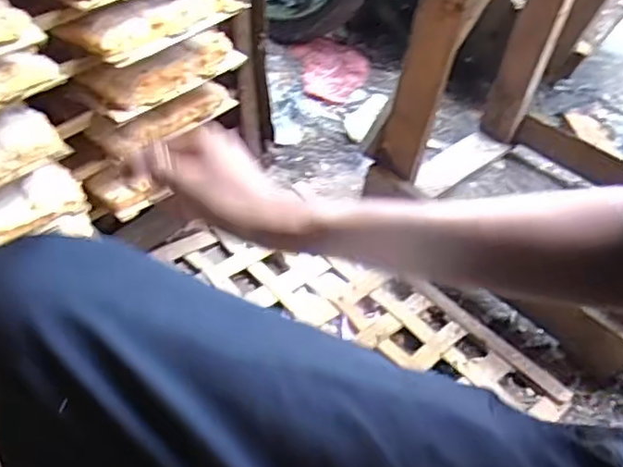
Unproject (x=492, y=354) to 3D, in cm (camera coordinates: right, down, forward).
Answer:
(24.9, 16.8, 91.3)

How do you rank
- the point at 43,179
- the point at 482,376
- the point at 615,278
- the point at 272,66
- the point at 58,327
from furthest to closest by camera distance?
the point at 272,66 → the point at 482,376 → the point at 43,179 → the point at 615,278 → the point at 58,327

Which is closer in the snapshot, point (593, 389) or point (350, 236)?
point (350, 236)

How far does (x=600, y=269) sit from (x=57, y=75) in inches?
22.64

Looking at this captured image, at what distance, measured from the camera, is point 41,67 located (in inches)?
26.04

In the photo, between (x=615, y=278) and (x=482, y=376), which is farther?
(x=482, y=376)

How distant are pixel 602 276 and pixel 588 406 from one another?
58.2 cm

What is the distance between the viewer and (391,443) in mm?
311

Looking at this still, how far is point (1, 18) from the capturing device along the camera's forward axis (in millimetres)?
593

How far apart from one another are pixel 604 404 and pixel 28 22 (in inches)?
33.98

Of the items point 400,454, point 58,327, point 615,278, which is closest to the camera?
point 58,327

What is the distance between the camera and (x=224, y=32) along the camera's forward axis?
0.881 m

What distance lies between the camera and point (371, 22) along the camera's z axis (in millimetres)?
1531

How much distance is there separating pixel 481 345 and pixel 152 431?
70.8 cm

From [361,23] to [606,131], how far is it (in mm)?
601

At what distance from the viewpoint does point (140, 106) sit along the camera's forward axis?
79.1 centimetres

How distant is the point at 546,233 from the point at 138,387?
0.832 ft

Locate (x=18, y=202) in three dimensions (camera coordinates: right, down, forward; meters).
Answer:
(-0.356, -0.038, 0.723)

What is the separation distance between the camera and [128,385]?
11.14 inches

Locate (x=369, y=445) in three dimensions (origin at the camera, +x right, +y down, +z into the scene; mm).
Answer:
(27, 101, 309)

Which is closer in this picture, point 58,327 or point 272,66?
point 58,327

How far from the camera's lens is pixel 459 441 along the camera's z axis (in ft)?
1.060

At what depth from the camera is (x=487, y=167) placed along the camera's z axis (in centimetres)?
123.8
